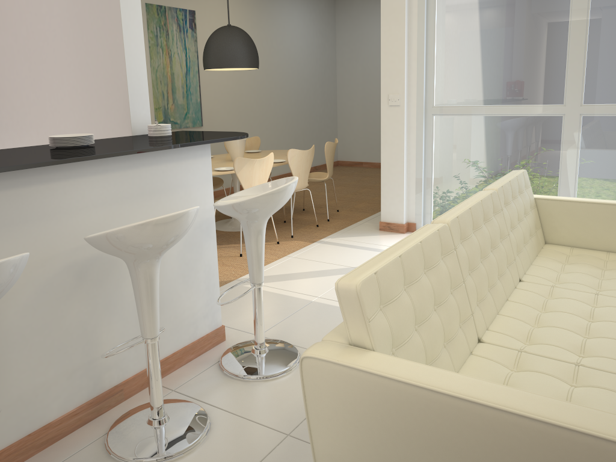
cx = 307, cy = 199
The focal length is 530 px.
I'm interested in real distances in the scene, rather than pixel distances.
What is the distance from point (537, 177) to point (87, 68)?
3806 mm

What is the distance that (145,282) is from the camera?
2148 millimetres

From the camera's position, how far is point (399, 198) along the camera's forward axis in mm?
5400

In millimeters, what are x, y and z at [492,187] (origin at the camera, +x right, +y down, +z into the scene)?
(971, -61, 2803)

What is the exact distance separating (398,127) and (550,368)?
11.8 ft

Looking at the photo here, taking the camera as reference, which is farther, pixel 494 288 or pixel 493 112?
pixel 493 112

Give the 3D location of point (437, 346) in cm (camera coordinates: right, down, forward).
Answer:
(43, 49, 180)

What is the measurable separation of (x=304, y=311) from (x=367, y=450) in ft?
7.13

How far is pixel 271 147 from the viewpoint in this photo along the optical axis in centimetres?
865

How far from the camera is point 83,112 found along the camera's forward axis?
11.4 feet

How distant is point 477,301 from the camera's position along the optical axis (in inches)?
87.5

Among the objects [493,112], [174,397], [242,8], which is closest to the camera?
[174,397]

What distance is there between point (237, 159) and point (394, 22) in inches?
79.3

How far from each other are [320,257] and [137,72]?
2.28 m

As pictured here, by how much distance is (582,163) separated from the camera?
4.59m

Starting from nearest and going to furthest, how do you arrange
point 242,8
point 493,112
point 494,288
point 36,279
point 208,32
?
1. point 36,279
2. point 494,288
3. point 493,112
4. point 208,32
5. point 242,8

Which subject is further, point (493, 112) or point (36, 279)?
point (493, 112)

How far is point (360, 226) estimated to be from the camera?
577 cm

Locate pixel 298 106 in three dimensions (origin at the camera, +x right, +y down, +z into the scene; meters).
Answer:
(-0.17, -1.60, 9.20)

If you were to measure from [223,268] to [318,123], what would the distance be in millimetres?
5726

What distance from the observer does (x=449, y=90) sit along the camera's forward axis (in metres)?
5.09

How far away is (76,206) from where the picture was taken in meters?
2.29
